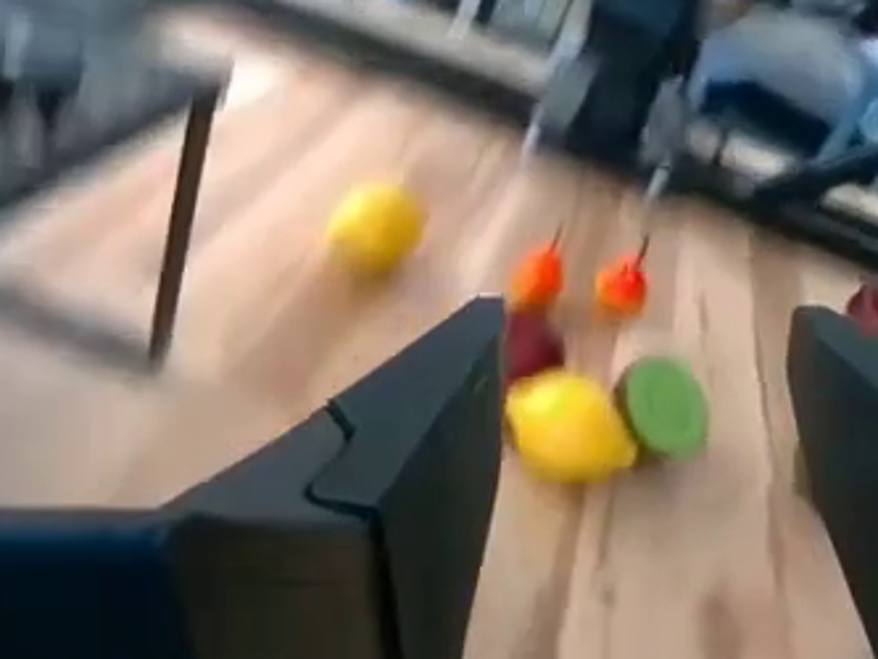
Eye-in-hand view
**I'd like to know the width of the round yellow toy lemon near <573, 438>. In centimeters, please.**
approximately 4.7 cm

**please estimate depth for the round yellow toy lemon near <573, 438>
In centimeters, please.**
approximately 37.6 cm

